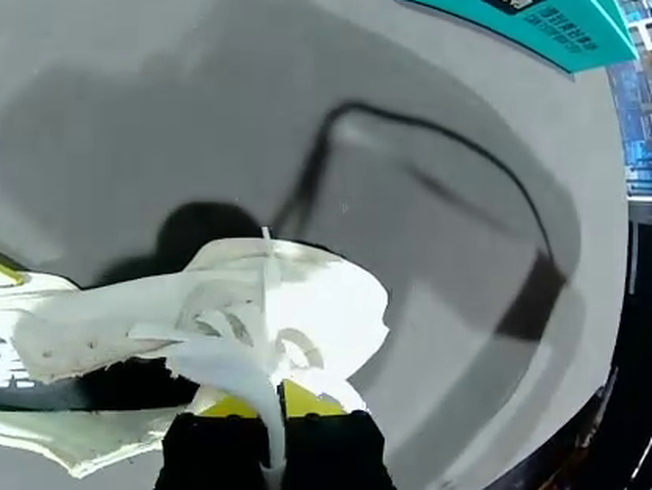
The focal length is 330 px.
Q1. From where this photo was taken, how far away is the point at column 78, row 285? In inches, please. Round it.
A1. 7 inches.

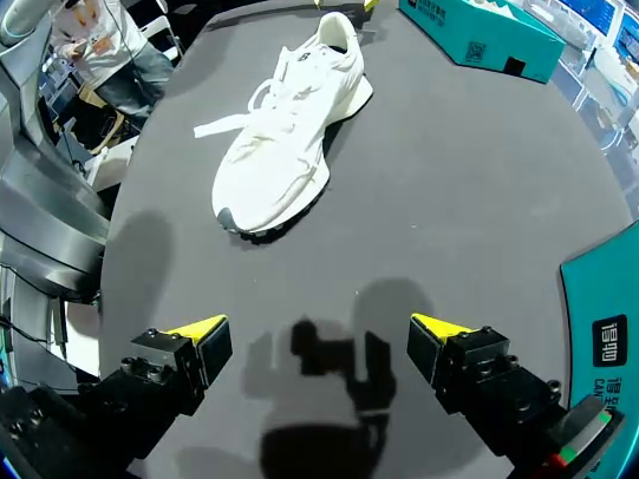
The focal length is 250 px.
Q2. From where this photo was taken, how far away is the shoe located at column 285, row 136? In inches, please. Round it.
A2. 9 inches.

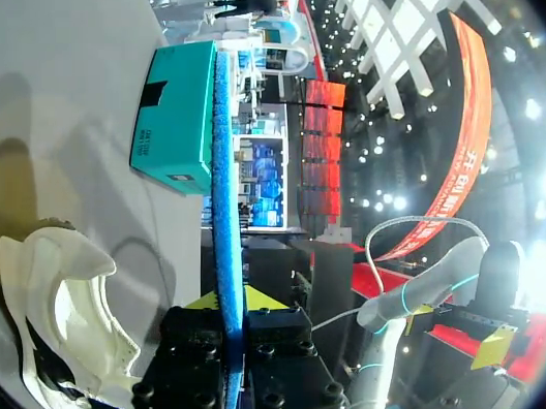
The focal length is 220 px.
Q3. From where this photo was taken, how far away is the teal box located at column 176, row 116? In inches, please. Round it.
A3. 14 inches.

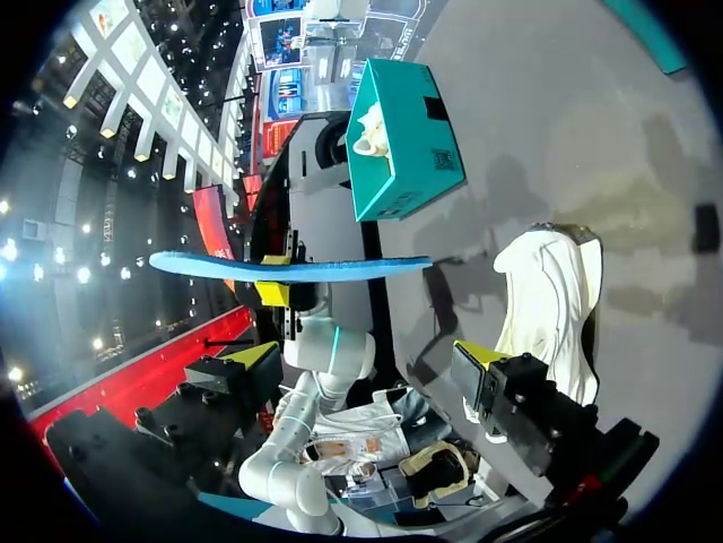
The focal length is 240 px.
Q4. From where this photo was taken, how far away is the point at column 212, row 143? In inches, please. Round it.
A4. 208 inches.

